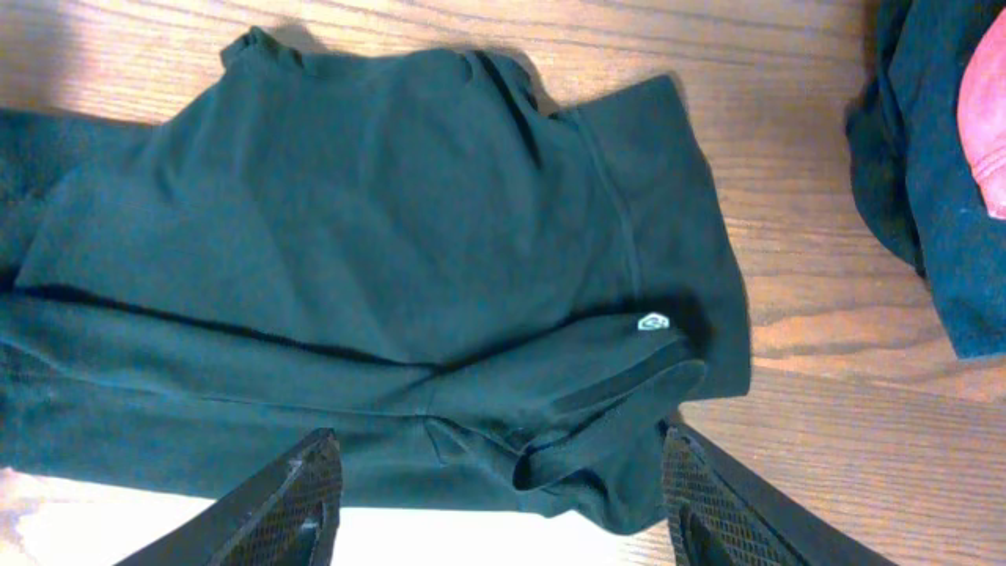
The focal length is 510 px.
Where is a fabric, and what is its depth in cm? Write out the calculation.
Pixel: (371, 257)
Opposite edges: (352, 505), (391, 57)
Apparent size = √((391 - 352)² + (505 - 57)²) = 450 px
Physical size ≈ 31.7 cm
Distance from the camera = focal length · physical size / apparent size = 510 · 31.7 / 450 = 35.9 cm
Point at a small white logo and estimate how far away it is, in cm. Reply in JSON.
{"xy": [654, 321], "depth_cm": 29.8}
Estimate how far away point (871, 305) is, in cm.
30.6
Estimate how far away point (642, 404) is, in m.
0.291
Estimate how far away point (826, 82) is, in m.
0.319
